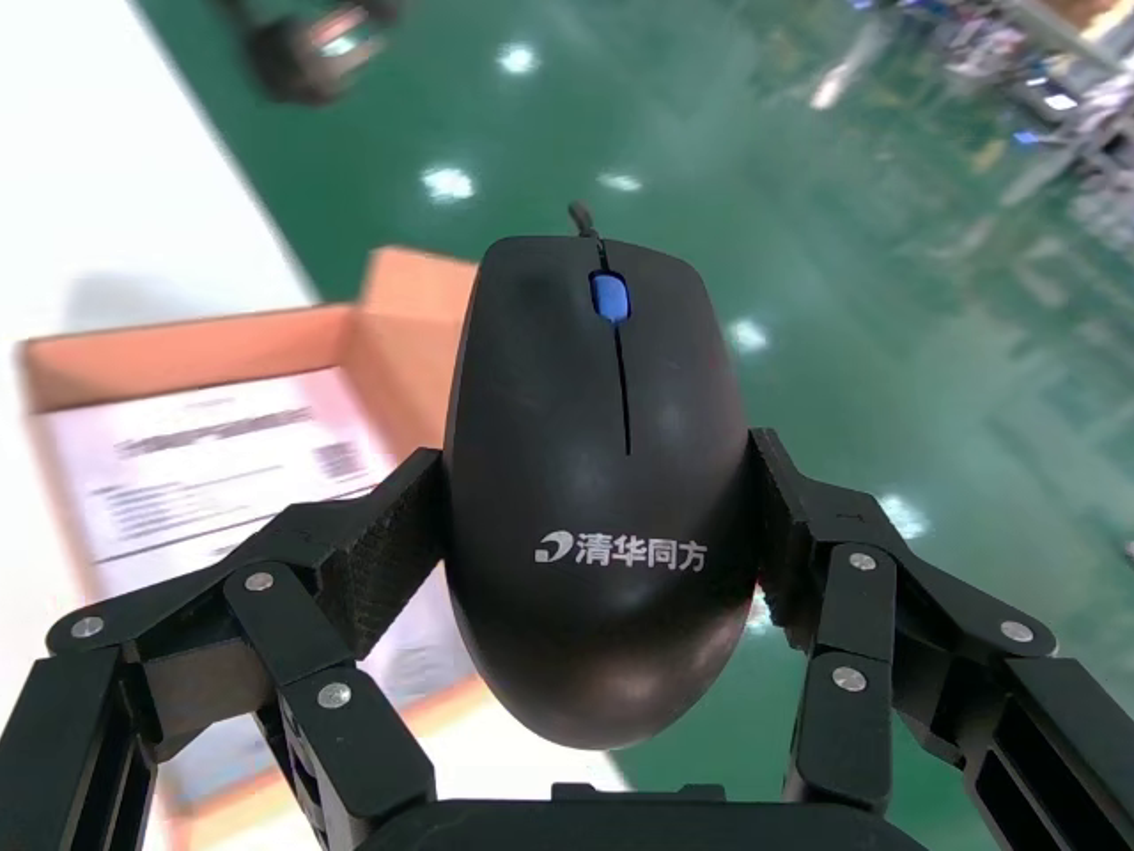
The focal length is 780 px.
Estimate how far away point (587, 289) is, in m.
0.143
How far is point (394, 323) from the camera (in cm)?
46.1
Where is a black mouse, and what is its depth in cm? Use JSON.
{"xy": [608, 444], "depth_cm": 12.9}
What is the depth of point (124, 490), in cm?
37.1
